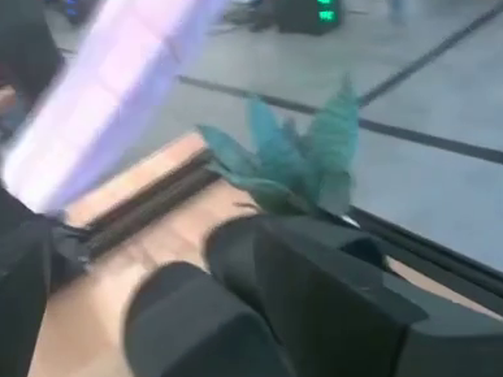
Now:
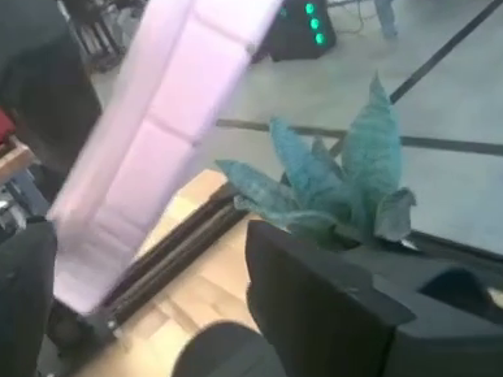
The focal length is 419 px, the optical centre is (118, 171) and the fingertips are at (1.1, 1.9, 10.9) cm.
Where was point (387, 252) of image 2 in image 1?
[322, 221]
